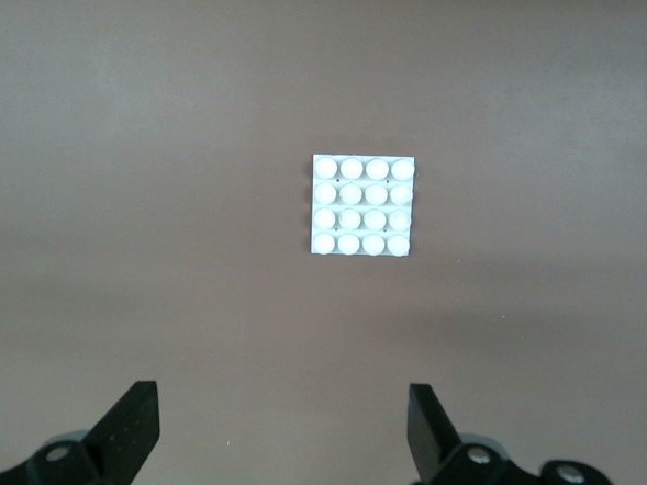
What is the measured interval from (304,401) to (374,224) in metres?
0.271

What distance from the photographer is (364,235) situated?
0.552 metres

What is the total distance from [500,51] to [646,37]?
17.7 centimetres

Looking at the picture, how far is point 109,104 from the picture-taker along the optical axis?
52.3 centimetres

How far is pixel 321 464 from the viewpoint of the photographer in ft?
2.042

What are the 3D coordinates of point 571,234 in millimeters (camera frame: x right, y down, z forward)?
(328, -11, 564)

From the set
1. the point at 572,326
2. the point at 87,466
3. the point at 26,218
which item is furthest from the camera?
the point at 572,326

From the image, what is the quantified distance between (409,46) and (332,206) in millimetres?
218

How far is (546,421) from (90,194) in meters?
0.704

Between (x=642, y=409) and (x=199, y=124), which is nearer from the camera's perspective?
(x=199, y=124)

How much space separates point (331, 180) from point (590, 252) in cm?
36.0

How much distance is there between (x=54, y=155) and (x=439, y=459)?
1.929 feet

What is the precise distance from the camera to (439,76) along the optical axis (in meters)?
0.524

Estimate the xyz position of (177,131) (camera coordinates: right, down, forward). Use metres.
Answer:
(-0.185, -0.141, 0.531)

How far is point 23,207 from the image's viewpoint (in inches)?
21.49

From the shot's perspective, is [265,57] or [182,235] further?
[182,235]

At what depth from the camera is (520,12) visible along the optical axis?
0.511 meters

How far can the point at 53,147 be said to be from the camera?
53.2 cm

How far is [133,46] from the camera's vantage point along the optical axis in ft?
1.676

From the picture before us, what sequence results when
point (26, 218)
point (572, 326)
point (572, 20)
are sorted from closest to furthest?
1. point (572, 20)
2. point (26, 218)
3. point (572, 326)

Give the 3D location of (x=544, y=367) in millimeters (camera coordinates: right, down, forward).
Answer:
(309, 174, 598)

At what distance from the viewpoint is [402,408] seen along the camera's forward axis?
607mm
